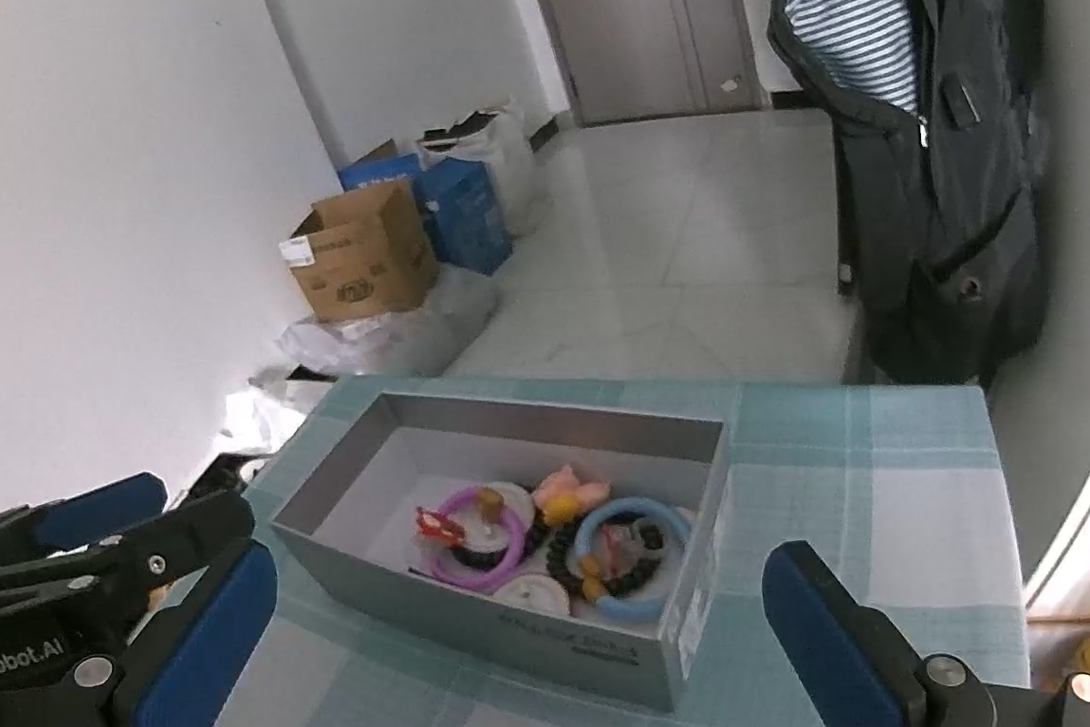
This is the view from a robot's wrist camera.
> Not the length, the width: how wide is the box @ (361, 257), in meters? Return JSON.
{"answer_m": 0.294}
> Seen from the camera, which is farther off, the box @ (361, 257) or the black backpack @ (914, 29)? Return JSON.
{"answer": "box"}
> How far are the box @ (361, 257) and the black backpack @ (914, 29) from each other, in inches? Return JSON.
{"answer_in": 40.5}
